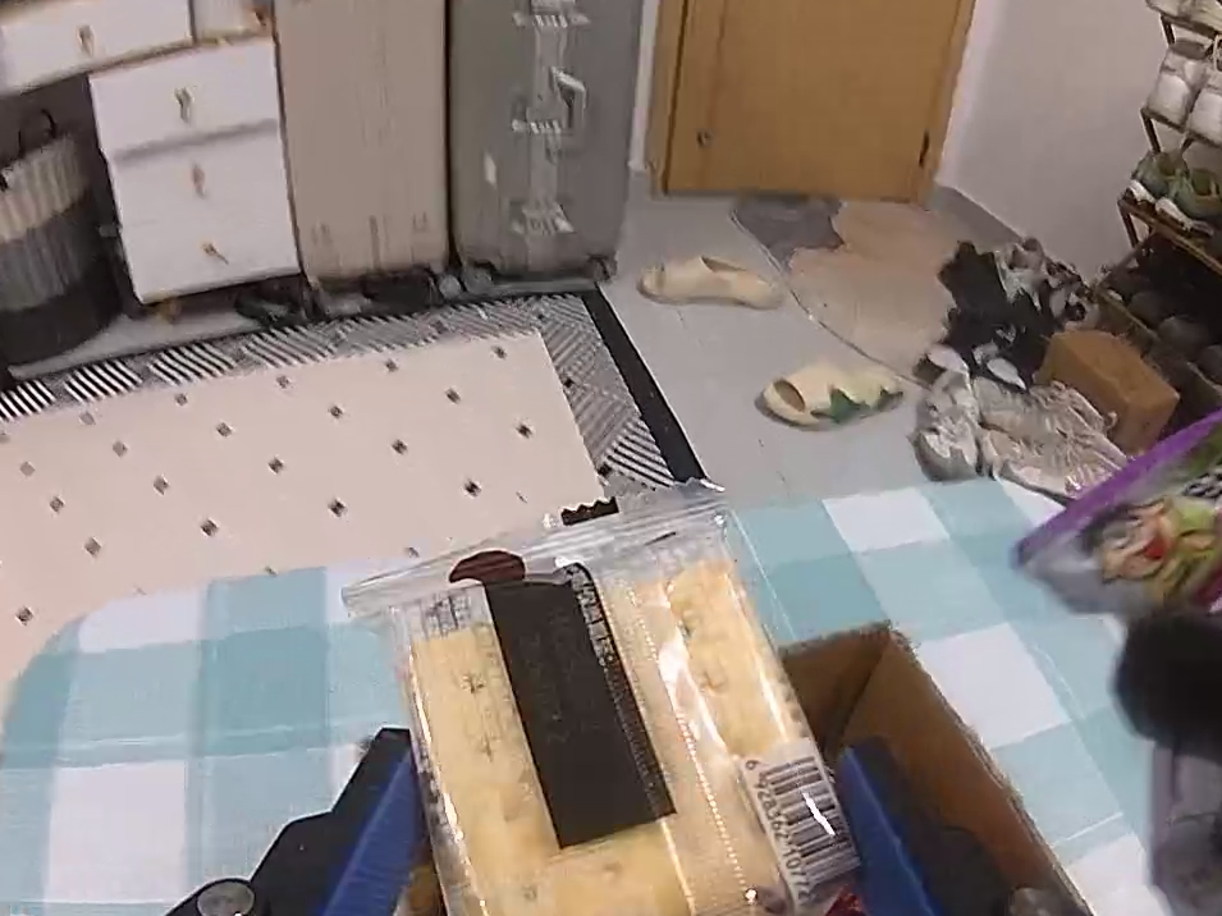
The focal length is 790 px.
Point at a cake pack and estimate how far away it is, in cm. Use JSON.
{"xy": [605, 764], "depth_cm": 11.0}
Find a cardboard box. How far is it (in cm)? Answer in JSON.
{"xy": [925, 713], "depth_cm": 27.6}
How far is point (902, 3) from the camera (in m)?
1.78
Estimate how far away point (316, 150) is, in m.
1.26
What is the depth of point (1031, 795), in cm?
36.2
